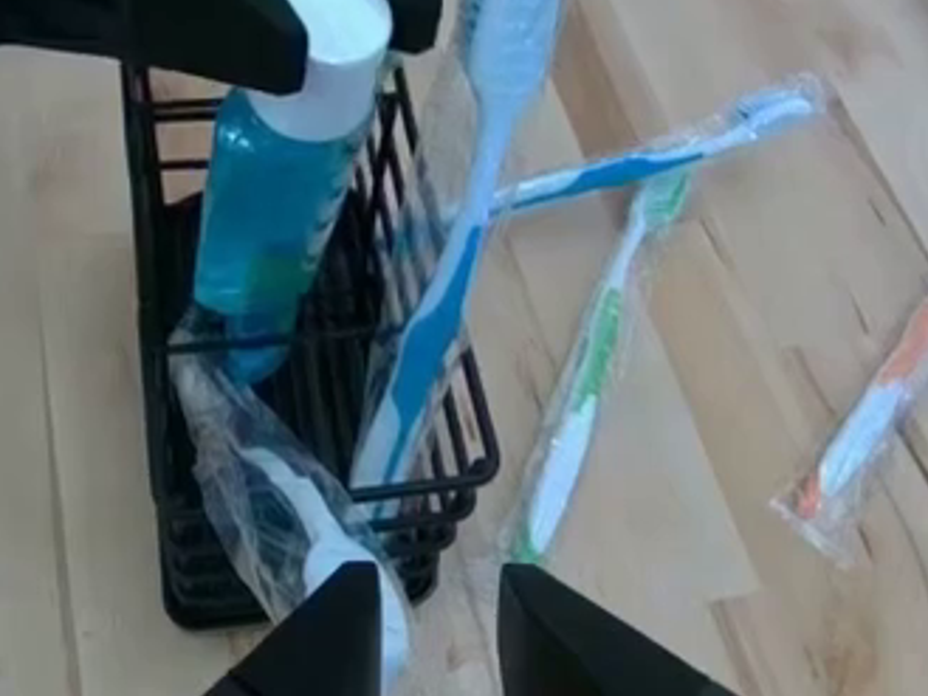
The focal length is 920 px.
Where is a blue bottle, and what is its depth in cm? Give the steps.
Position in the image: (286, 133)
Endpoints: (215, 124), (350, 172)
Size in pixels = sqrt((350 - 215)**2 + (172 - 124)**2) = 143 px
True size ~ 2.6 cm
Depth = focal length * true size / size in pixels = 920 * 2.6 / 143 = 16.7 cm
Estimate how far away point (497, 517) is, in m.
0.30
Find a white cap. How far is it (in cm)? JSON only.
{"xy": [337, 1], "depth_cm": 14.7}
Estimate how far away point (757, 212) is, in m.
0.37
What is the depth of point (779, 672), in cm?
29.2
